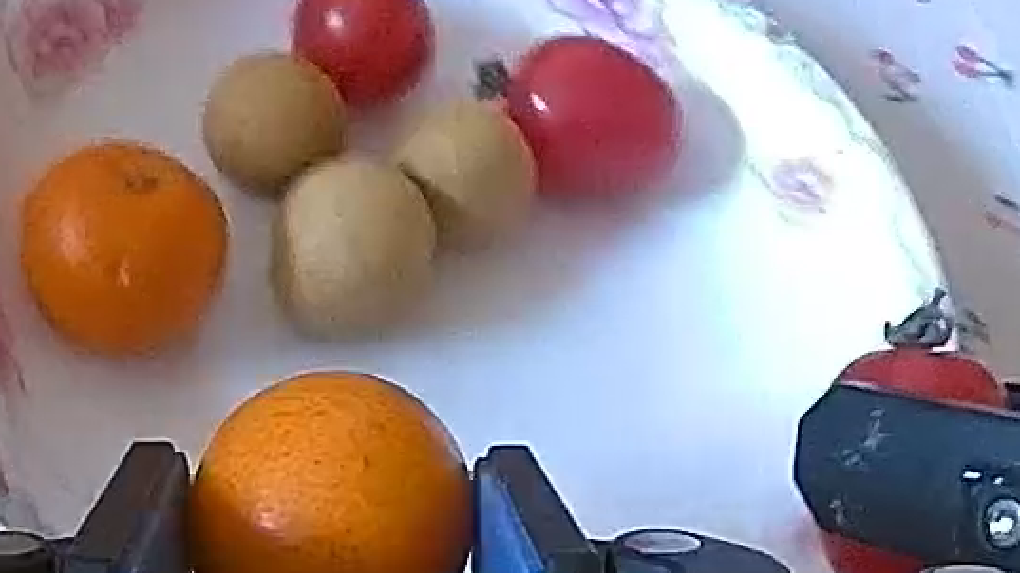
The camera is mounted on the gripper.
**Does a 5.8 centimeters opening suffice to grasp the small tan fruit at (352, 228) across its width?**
Yes.

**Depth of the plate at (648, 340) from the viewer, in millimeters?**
Roughly 264 millimeters.

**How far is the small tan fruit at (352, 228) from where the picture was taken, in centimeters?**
Roughly 23.8 centimeters.

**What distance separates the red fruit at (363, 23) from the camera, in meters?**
Roughly 0.267 meters.

